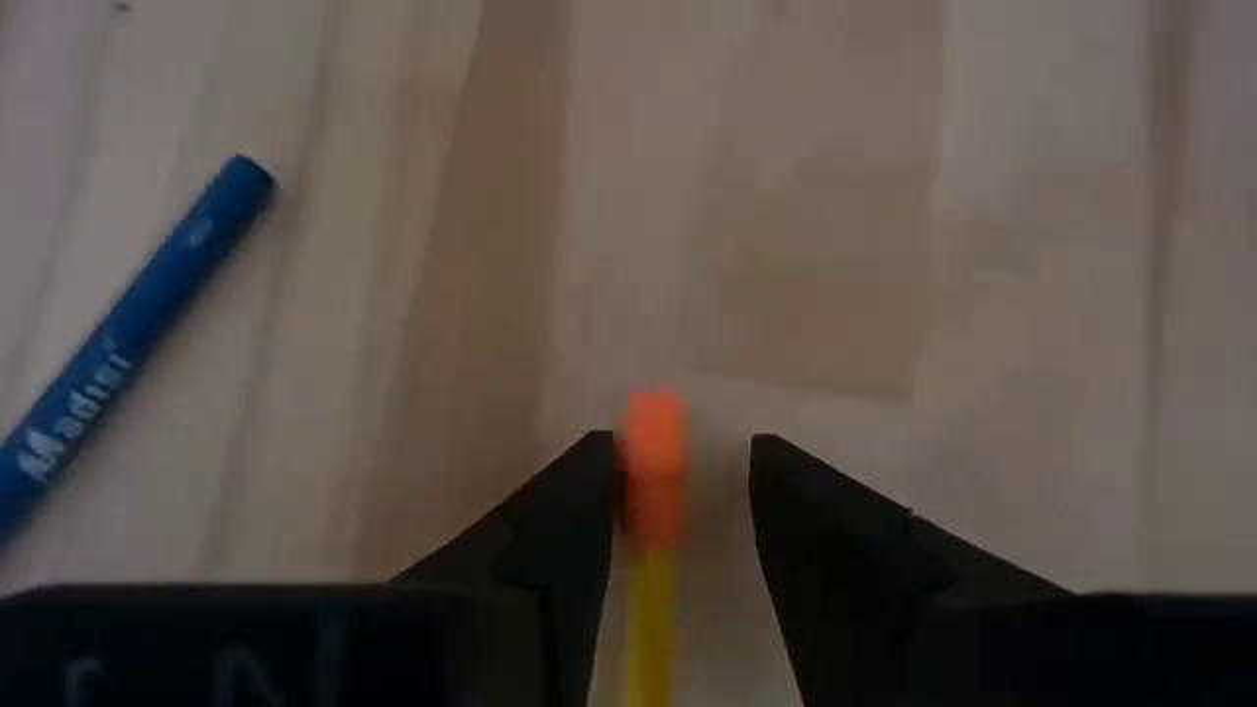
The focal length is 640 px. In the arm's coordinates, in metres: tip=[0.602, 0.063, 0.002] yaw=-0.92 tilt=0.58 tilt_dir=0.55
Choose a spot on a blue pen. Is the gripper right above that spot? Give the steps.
Blue pen: pixel (46, 440)
Where the gripper would land: (691, 470)
Error right in the image ≈ -0.102 m
Error up in the image ≈ 0.003 m
Image right, in the arm's axes = (cos(yaw), sin(yaw)) = (cos(-0.92), sin(-0.92)) = (0.606, -0.796)
Image up, in the arm's axes = (-sin(yaw), cos(yaw)) = (0.796, 0.606)
Move = error right · image right + error up · image up = -0.102 · (0.606, -0.796) + 0.003 · (0.796, 0.606) = (-0.059, 0.083) m
Target = tip + move = (0.602, 0.063) + (-0.059, 0.083) = (0.543, 0.146) m
Distance to move = √((-0.059)² + 0.083²) = 0.102 m
Lined up (within 0.02 m)? 0.102 ≥ 0.02, so no
